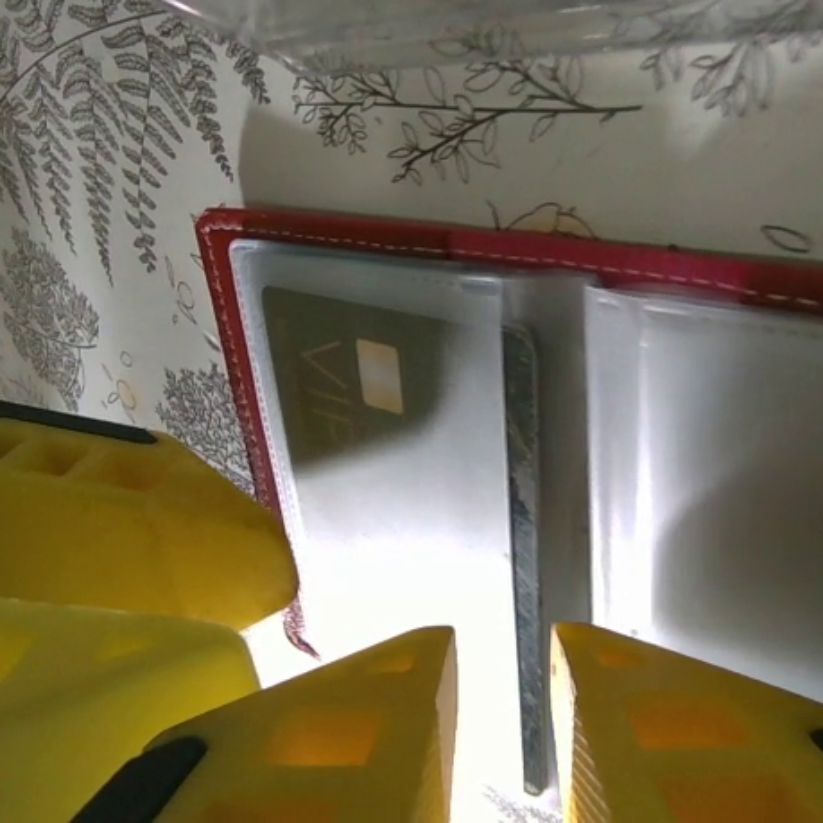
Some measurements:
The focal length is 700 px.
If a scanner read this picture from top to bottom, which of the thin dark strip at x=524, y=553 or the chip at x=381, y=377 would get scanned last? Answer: the thin dark strip
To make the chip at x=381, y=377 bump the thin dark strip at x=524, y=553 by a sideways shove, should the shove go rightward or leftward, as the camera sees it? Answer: rightward
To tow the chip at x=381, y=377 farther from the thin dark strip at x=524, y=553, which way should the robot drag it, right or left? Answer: left
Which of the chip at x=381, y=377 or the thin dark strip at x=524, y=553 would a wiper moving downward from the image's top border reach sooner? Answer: the chip
